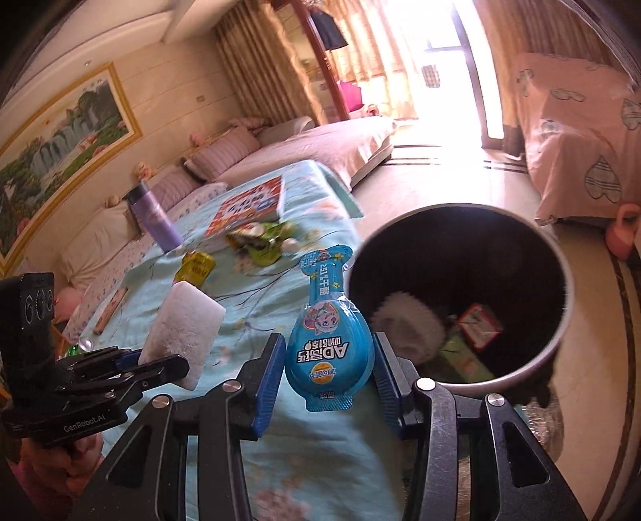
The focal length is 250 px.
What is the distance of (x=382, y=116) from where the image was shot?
2.912m

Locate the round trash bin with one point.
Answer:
(561,281)

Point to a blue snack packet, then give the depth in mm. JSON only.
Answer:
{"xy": [327, 341], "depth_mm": 109}

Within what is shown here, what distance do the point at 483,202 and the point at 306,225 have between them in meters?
1.161

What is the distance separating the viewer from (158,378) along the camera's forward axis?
12.7 centimetres

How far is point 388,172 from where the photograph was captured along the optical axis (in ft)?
5.450

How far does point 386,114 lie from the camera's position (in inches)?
115.01

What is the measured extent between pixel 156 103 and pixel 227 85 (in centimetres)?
93.3

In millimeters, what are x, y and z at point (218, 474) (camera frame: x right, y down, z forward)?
(-26, 48, 41)

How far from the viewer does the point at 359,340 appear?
10.8cm

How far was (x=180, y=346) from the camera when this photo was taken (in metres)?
0.158

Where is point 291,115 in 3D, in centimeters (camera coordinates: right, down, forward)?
(-35.6, -168.7, 219.4)

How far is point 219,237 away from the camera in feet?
1.330

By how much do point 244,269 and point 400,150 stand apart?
6.934 feet

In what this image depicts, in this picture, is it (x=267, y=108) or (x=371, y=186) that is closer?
(x=371, y=186)

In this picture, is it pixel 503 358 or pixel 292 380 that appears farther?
pixel 503 358

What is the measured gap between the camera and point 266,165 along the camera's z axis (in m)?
1.456

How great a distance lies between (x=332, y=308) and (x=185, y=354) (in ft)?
0.414

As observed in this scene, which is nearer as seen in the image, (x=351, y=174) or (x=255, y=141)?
(x=351, y=174)
